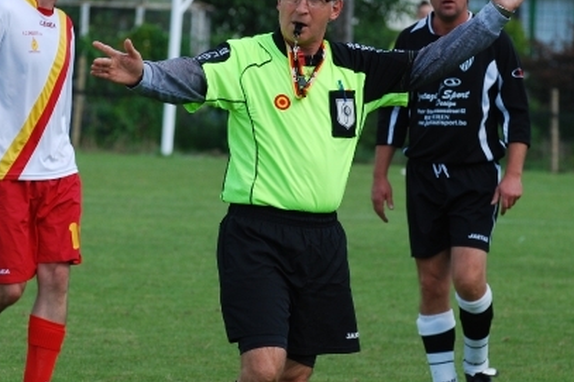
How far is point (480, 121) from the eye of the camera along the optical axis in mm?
14484

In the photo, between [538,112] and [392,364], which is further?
[538,112]

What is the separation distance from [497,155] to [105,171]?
29.8 metres

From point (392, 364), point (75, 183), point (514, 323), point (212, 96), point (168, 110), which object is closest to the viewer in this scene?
point (212, 96)

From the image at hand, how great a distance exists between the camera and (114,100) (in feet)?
186

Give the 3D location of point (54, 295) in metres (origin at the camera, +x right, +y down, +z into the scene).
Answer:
(-1.02, 0.46, 13.75)

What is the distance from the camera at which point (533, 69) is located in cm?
6056

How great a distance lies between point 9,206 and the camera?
13.5 meters

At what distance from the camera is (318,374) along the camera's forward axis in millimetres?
16224

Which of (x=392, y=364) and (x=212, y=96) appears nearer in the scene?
(x=212, y=96)

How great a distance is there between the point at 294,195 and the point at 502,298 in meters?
12.0

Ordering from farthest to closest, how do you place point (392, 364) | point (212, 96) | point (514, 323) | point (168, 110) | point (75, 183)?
point (168, 110), point (514, 323), point (392, 364), point (75, 183), point (212, 96)

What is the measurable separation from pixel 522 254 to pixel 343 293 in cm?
1752

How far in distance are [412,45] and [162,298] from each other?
6994 mm

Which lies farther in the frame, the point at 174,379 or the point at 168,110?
the point at 168,110

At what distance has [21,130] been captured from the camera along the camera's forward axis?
13.6 metres

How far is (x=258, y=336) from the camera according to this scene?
10167 millimetres

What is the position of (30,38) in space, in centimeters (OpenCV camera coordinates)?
(-111, -66, 1360)

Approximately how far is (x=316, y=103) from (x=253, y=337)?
2.89 ft

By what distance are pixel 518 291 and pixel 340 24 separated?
33.3 meters

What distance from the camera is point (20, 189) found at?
535 inches

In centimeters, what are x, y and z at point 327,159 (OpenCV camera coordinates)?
(14, -10, 1051)

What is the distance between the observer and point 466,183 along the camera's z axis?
14.5 meters
